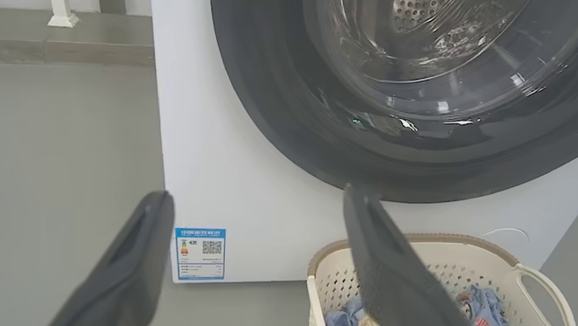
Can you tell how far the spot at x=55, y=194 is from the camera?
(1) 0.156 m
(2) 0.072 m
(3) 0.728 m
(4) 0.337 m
3
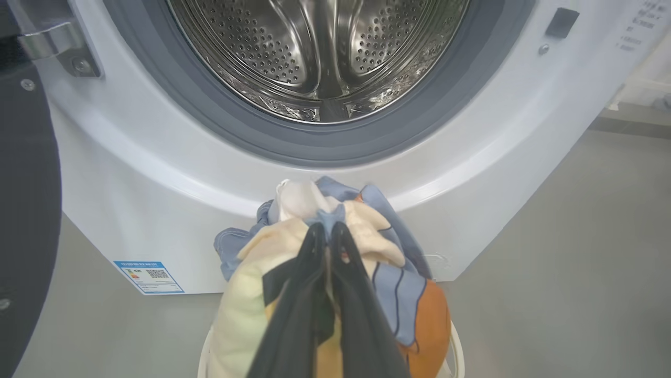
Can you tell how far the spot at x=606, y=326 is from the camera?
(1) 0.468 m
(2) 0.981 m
1
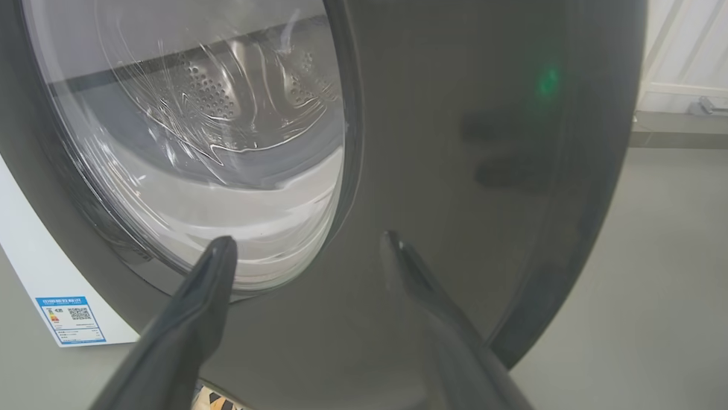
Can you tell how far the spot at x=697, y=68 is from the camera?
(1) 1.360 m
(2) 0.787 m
1
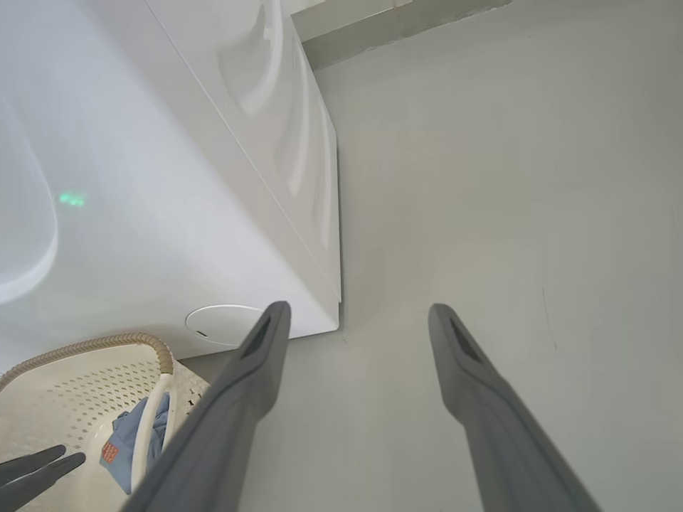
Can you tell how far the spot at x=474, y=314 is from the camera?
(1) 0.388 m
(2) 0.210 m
1
